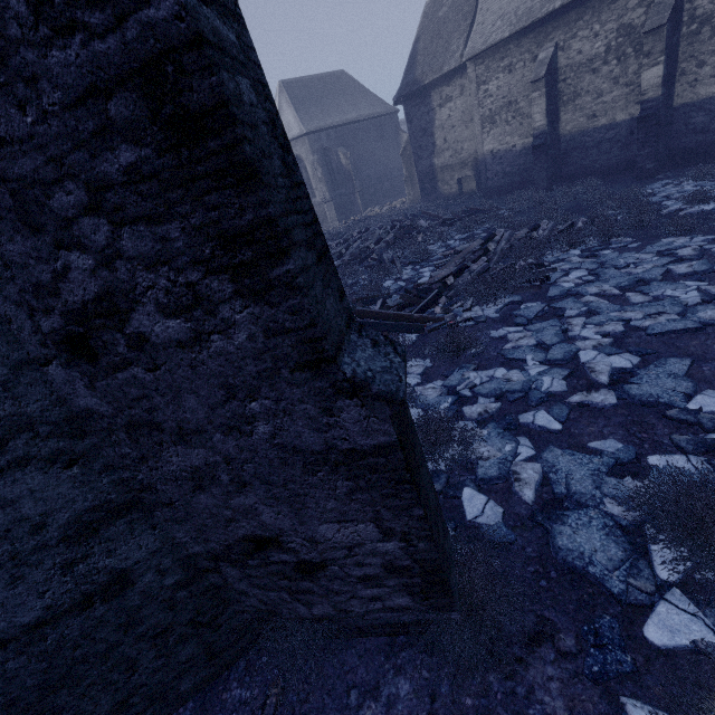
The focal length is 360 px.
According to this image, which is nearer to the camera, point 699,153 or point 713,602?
point 713,602

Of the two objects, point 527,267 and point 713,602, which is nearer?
point 713,602

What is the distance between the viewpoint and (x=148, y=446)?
6.74ft

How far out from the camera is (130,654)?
2.49 metres

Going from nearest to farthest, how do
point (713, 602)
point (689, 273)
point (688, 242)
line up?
point (713, 602) < point (689, 273) < point (688, 242)

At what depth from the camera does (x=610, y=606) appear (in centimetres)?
260

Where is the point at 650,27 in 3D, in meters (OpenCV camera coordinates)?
(9.95, -11.20, 12.12)

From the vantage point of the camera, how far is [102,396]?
75.5 inches

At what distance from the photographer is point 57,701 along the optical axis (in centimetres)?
231

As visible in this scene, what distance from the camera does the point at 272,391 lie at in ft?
5.99

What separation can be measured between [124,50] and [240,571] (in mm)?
2922

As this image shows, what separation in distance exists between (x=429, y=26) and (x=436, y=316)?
80.8ft

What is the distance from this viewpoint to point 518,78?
1711 centimetres

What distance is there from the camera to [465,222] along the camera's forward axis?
14.5 metres

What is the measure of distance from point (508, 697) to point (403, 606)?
0.81 metres

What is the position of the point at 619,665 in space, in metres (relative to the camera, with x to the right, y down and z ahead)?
(1.68, 1.97, 2.29)

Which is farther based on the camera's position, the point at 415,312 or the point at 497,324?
the point at 415,312

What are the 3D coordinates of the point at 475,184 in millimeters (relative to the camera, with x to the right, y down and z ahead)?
(7573, -11090, 22969)

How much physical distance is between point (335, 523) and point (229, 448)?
82 cm

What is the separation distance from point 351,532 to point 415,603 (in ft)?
2.82

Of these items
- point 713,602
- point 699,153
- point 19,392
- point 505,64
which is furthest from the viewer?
point 505,64

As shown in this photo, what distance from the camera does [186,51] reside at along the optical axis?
1.20m

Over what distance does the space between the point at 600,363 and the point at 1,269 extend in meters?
5.94
